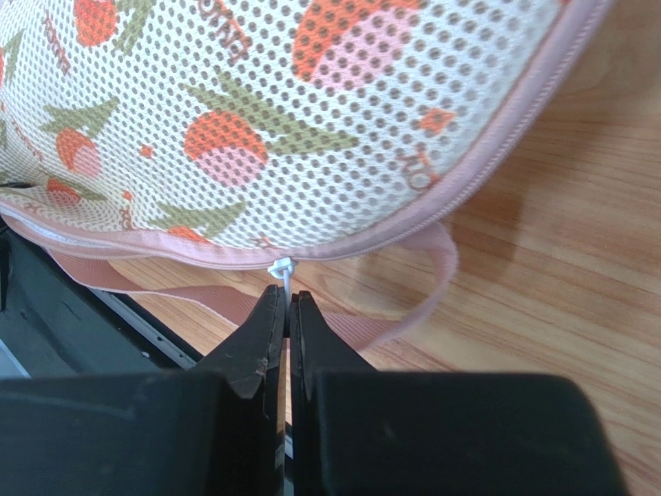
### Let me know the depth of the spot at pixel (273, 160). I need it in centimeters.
12.3 centimeters

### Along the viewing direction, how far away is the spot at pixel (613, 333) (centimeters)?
12.7 centimeters

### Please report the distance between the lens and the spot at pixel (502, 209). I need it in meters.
0.138 meters

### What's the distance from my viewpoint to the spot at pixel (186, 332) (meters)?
0.239 meters

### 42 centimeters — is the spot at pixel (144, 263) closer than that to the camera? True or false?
true

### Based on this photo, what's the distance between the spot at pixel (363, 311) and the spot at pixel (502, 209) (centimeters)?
6.3 centimeters

